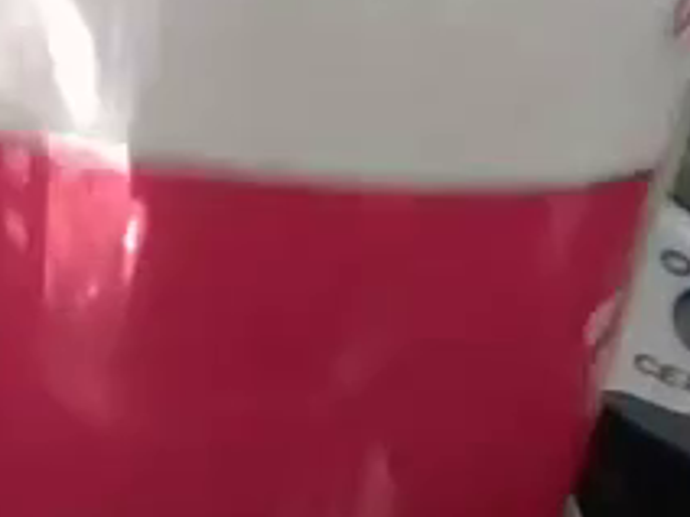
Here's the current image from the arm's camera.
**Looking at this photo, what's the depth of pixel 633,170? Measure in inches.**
2.7 inches

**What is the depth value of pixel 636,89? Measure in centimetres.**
6.6 centimetres

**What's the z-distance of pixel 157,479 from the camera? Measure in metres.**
0.062 metres

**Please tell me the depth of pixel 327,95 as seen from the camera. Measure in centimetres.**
5.6 centimetres

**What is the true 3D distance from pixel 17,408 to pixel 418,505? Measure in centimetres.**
2.6 centimetres

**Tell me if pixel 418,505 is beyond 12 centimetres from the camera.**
No

